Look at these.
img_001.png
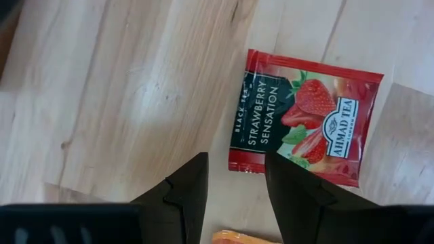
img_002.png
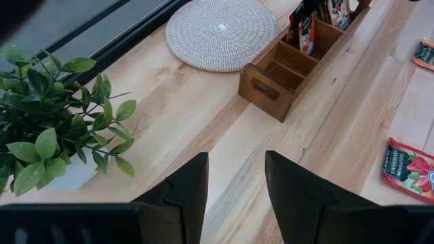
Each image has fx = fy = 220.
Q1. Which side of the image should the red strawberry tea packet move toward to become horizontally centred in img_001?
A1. Left.

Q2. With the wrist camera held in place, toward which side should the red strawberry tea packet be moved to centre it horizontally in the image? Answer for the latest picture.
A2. Left.

